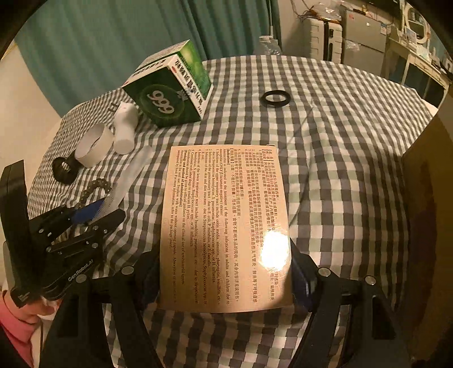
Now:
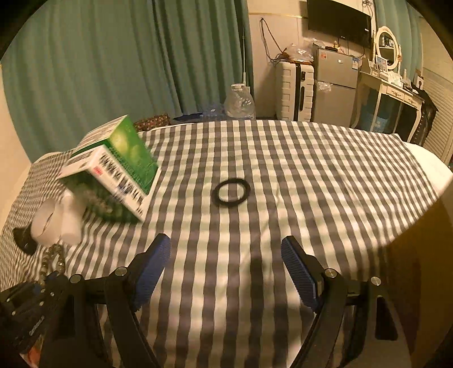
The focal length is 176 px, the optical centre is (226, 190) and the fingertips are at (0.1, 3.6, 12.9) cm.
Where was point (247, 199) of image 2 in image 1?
[288, 103]
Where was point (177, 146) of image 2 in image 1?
[224, 72]
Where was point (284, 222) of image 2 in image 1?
[318, 119]
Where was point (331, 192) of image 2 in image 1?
[354, 109]
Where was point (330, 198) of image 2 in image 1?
[353, 111]
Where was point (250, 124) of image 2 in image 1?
[286, 59]
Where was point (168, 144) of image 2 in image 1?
[215, 71]
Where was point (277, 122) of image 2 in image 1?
[308, 59]
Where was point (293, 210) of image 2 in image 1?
[325, 113]
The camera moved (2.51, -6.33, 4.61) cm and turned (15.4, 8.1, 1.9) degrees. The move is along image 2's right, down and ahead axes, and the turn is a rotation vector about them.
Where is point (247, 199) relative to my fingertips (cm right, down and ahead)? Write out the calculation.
In image 1: (288, 103)
Lens distortion: too large to triangulate
Estimated depth ≈ 17.4 cm
Right of the camera = (x − centre x) × depth ÷ focal length = (247 − 226) × 17.4 ÷ 176 = 2.1 cm
Down from the camera = (y − centre y) × depth ÷ focal length = (199 − 190) × 17.4 ÷ 176 = 0.9 cm
From the fingertips = (right, down, depth) − fingertips = (2.1, 0.9, 17.4) − (0.1, 3.6, 12.9) = (2.0, -2.7, 4.5) cm
Between the fingers? no
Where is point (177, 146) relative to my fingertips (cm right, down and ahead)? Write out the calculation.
In image 1: (224, 72)
Lens distortion: too large to triangulate
Estimated depth ≈ 24.6 cm
Right of the camera ≈ -7.2 cm
Down from the camera ≈ -6.4 cm
From the fingertips = (right, down, depth) − fingertips = (-7.2, -6.4, 24.6) − (0.1, 3.6, 12.9) = (-7.3, -10.0, 11.7) cm
Between the fingers? no
